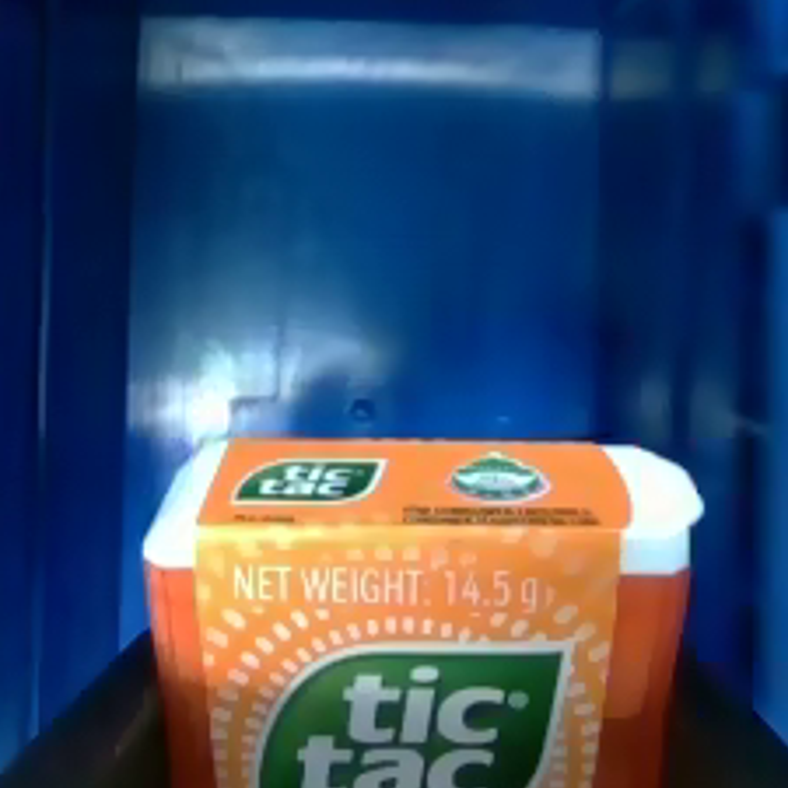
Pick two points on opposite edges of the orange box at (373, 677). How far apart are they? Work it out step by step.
Physical size ≈ 3.3 cm
Endpoints: (162, 677), (670, 677)
Size in the image = 670 − 162 = 508 px
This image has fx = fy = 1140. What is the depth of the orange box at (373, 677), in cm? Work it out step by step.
Distance from the camera = focal length × physical size ÷ size in the image = 1140 × 3.3 ÷ 508 = 7.4 cm
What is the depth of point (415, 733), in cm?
7.4
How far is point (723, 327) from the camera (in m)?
0.14
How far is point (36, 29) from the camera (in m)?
0.15
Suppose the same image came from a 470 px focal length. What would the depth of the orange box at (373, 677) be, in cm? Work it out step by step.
Distance from the camera = focal length × physical size ÷ size in the image = 470 × 3.3 ÷ 508 = 3.1 cm
